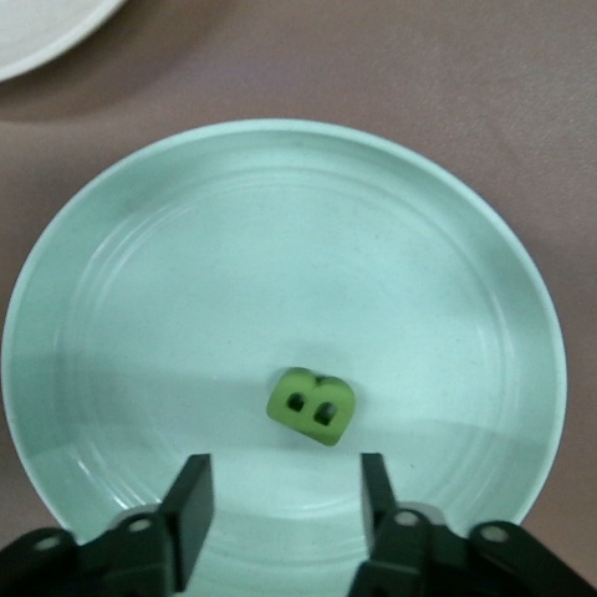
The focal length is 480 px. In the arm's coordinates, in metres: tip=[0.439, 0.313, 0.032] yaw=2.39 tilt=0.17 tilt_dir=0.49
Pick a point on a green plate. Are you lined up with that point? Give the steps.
Green plate: pixel (166, 249)
Spot straight below the gripper: (294, 423)
Gap right in the image ≈ -0.045 m
Gap up in the image ≈ 0.073 m
Image right, in the arm's axes = (cos(yaw), sin(yaw)) = (cos(2.39), sin(2.39)) = (-0.731, 0.683)
Image up, in the arm's axes = (-sin(yaw), cos(yaw)) = (-0.683, -0.731)
Move = gap right · image right + gap up · image up = -0.045 · (-0.731, 0.683) + 0.073 · (-0.683, -0.731) = (-0.017, -0.084) m
Target = tip + move = (0.439, 0.313) + (-0.017, -0.084) = (0.422, 0.229) m
Length of the move = √((-0.017)² + (-0.084)²) = 0.086 m
Lined up (within 0.02 m)? 0.086 ≥ 0.02, so no
